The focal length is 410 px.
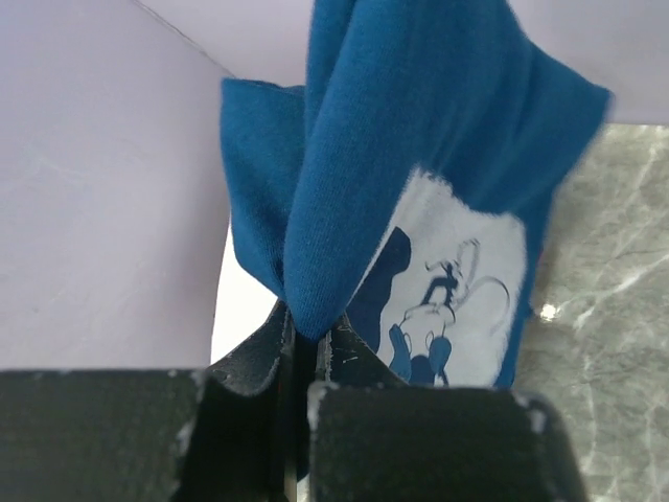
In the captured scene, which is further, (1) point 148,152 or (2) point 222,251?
(2) point 222,251

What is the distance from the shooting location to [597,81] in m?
0.27

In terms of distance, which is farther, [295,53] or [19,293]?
[295,53]

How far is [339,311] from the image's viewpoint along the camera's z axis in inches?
4.17

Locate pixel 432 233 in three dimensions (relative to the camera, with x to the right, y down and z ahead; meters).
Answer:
(0.042, -0.008, 0.174)

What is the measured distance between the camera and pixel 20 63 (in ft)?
0.95

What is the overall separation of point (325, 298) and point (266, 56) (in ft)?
1.14

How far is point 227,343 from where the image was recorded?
391 mm

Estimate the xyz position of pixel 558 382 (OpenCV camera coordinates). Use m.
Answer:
(0.172, 0.098, 0.309)

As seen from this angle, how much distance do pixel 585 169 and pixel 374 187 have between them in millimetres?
290

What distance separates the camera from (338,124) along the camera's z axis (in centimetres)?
9.6

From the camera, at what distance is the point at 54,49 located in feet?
1.00

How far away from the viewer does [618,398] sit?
29.0 cm

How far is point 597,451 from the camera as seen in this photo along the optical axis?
0.958 feet

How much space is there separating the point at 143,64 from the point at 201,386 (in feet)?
1.33

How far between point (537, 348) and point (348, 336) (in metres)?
0.27

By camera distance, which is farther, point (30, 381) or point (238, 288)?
point (238, 288)
